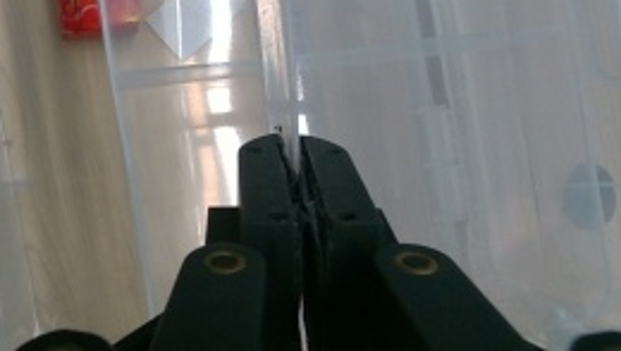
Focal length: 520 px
How far from the camera would you say the surface at column 5, row 251 is? (Unit: inches)
Answer:
Around 10 inches.
How far off is the surface at column 17, row 302 from whoever took this picture? (Unit: inches)
Answer:
10 inches.
From the camera, how far is the surface at column 170, row 213? (Unit: inches)
Answer:
About 11 inches.
In this image, is the surface at column 192, row 294 over 5 inches away from the camera?
Answer:
no
